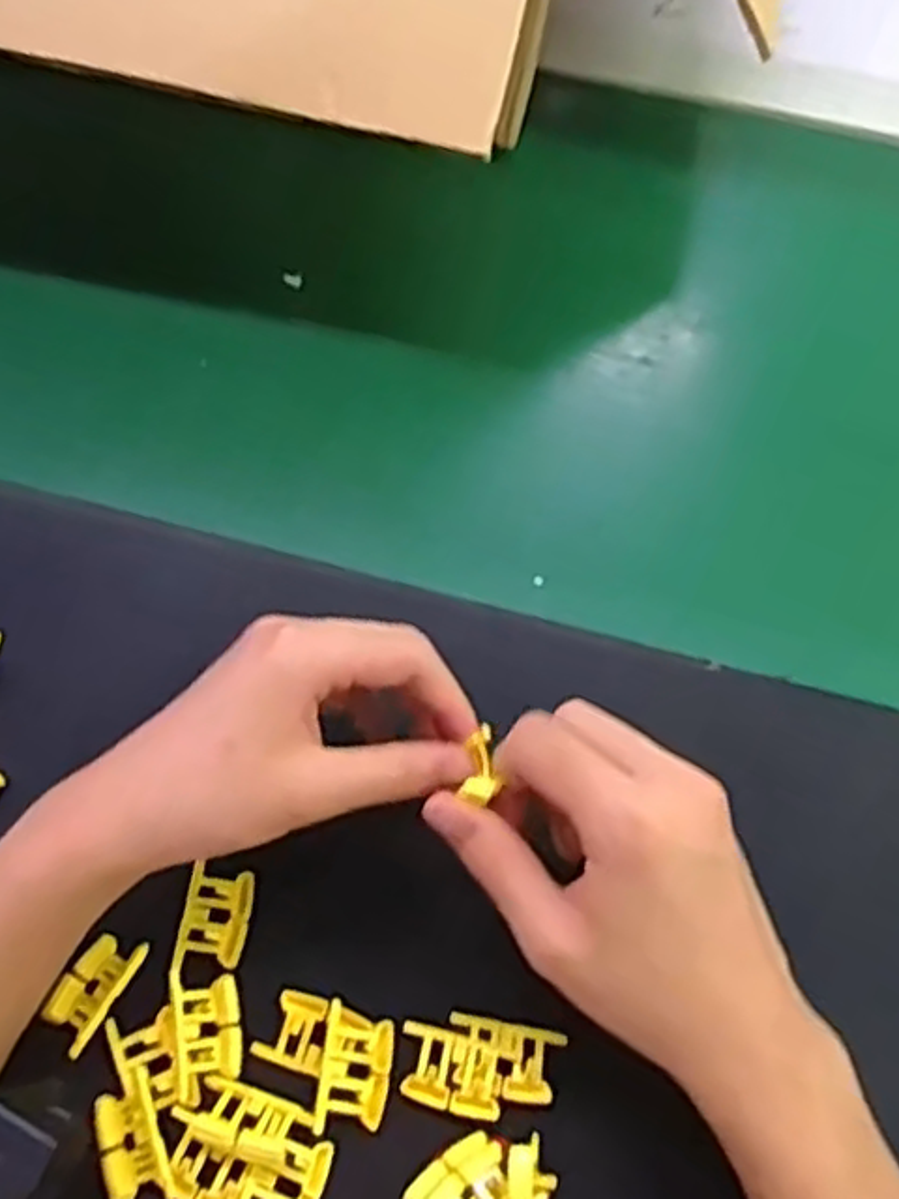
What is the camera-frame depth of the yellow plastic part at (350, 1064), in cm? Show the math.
Edge pixels: (383, 1019), (368, 1131)
Physical size parallel to the image plane ≈ 4.2 cm
Size in the image = √((383 − 368)² + (1131 − 1019)²) = 113 px
Focal length ≈ 1060 px
Distance = focal length × physical size / size in the image = 1060 × 4.2 / 113 = 39.4 cm
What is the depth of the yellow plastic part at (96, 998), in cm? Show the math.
Edge pixels: (145, 943), (68, 1057)
Physical size parallel to the image plane ≈ 5.2 cm
Size in the image = √((145 − 68)² + (1057 − 943)²) = 138 px
Distance = focal length × physical size / size in the image = 1060 × 5.2 / 138 = 39.9 cm
